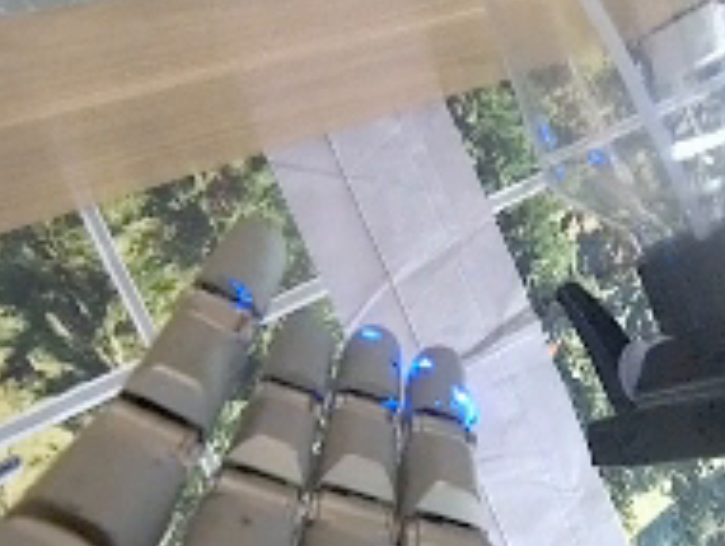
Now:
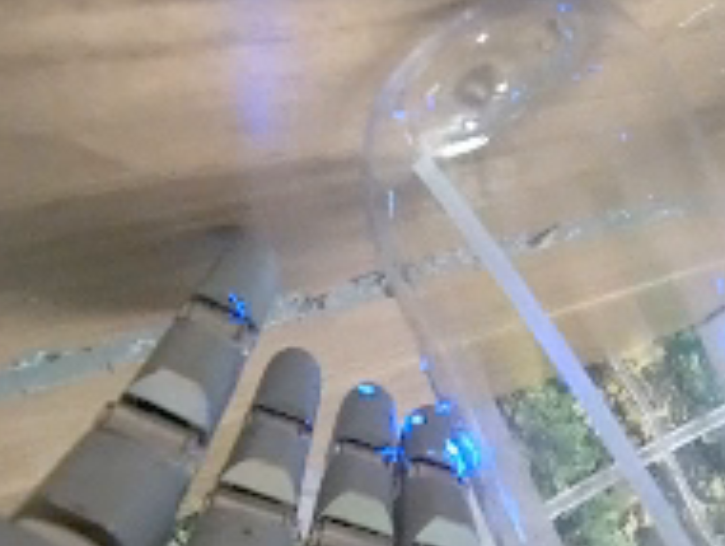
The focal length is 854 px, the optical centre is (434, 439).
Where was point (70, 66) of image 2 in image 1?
out of view
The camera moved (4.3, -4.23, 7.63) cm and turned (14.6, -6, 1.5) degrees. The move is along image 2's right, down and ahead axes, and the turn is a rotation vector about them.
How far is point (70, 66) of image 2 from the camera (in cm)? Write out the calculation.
Match in image 1: out of view, so can't triangulate
Depth ≈ 11.6 cm
